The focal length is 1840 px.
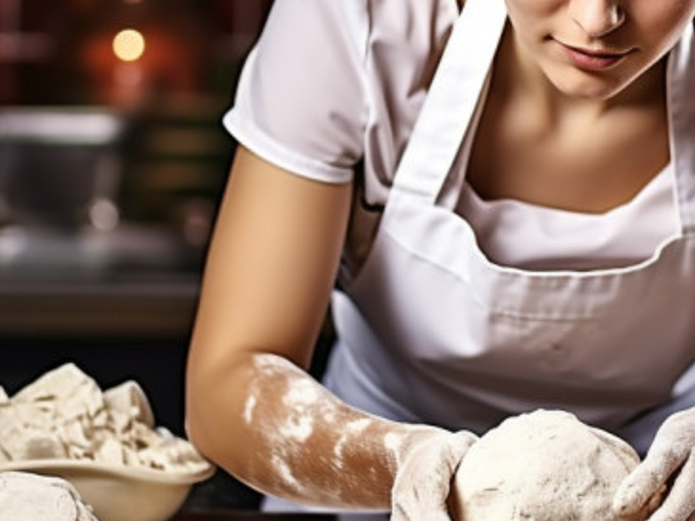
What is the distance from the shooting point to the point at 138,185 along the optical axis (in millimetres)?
3527

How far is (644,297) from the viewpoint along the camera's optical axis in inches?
64.9

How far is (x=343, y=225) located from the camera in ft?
5.22

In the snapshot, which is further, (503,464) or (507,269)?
(507,269)

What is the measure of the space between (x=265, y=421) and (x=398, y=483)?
205 millimetres

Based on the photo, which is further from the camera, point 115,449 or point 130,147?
point 130,147

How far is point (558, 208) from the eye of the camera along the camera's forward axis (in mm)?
1689

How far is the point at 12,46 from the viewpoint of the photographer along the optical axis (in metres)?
3.65

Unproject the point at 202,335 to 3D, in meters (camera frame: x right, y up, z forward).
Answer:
(-0.12, -0.06, 1.55)

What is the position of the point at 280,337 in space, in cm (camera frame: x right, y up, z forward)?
(-5, -6, 153)

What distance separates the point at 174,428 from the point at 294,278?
1193 mm

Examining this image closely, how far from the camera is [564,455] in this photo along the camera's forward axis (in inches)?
49.3

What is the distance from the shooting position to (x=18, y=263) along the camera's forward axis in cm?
334

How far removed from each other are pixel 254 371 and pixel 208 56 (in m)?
2.13

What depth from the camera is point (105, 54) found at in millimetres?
3548

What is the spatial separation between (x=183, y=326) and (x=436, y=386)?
1053 millimetres

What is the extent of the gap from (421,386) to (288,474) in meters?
0.35

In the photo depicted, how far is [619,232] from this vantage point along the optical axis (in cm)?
166

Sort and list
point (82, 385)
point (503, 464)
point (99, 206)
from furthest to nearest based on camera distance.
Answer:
point (99, 206) → point (82, 385) → point (503, 464)

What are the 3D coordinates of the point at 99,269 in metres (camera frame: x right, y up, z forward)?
(-0.44, -0.01, 3.31)

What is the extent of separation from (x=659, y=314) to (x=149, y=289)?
131 centimetres

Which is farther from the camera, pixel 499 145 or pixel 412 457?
pixel 499 145

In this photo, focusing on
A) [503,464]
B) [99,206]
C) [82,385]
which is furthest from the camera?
[99,206]
